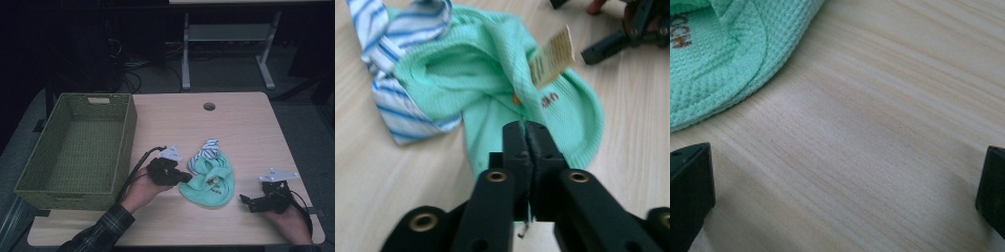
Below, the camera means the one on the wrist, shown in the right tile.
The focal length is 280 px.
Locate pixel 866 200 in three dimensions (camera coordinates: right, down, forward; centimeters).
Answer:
(1.0, 2.7, 9.8)

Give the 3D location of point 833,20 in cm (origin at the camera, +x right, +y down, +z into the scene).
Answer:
(-0.2, -5.3, 14.1)

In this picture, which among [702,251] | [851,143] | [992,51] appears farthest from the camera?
[992,51]

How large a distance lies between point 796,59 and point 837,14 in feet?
0.12

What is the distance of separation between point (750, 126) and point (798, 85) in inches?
1.09

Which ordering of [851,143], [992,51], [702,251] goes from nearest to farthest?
[702,251] → [851,143] → [992,51]

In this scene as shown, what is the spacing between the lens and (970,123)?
0.12 m

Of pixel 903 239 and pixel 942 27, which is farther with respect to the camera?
pixel 942 27

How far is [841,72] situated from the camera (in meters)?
0.12

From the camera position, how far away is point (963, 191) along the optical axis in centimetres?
10.3

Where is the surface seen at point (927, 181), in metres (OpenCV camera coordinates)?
(0.033, 0.021, 0.103)

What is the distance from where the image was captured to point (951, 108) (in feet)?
0.39

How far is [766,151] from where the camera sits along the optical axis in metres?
0.10

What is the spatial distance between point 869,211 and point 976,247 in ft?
0.12

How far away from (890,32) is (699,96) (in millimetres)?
95

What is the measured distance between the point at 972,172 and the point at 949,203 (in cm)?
1.6

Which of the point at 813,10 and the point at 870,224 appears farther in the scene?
the point at 813,10

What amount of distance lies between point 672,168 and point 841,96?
7.4 centimetres

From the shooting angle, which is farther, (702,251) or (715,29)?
(715,29)

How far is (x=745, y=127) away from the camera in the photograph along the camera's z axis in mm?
109

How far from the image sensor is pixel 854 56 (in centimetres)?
13.0

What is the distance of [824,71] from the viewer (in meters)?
0.12

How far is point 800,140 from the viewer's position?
0.355 ft
